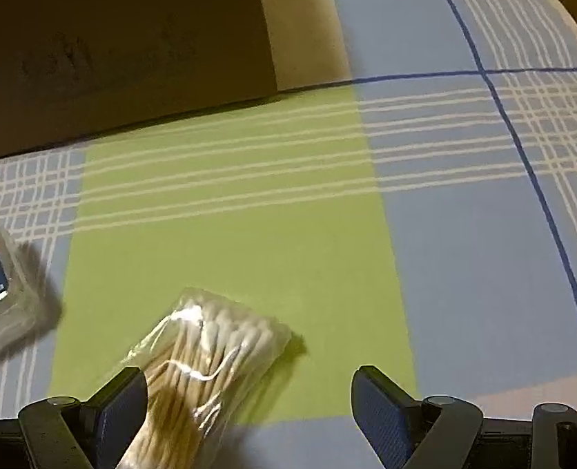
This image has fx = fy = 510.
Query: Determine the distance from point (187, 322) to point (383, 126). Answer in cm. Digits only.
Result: 14.4
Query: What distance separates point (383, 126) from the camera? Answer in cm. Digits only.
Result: 25.1
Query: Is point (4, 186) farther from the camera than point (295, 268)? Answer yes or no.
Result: yes
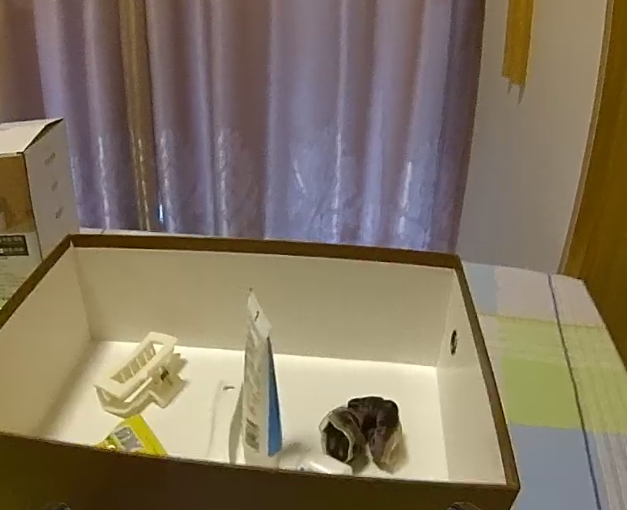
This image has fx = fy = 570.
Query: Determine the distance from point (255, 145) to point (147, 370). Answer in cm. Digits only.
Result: 121.6
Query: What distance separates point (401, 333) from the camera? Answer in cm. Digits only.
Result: 50.5
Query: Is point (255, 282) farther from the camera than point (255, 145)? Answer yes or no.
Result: no
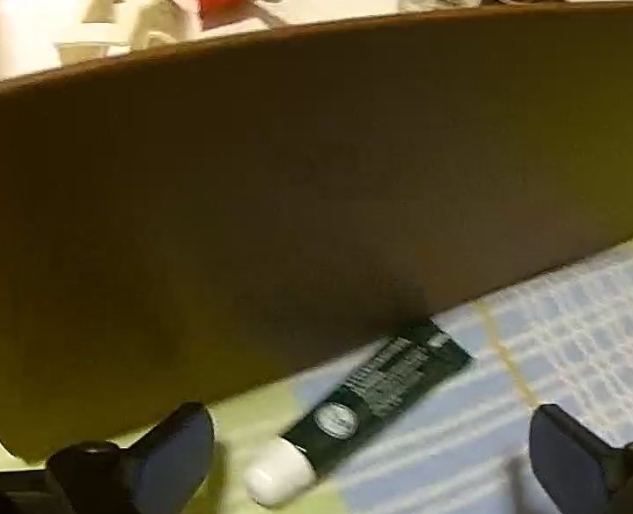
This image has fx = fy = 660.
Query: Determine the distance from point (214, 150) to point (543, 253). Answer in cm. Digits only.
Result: 14.1
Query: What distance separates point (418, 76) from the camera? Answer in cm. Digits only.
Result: 11.4
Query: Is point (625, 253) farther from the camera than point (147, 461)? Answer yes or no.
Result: yes
